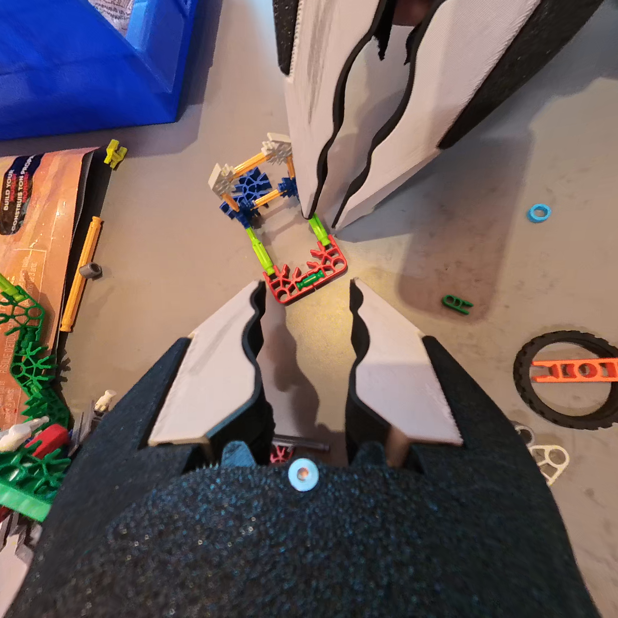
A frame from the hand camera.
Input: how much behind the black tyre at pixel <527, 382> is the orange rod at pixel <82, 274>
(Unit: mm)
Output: about 60mm
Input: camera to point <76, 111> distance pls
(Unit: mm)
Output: about 196mm
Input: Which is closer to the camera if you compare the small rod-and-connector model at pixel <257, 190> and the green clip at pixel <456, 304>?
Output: the green clip
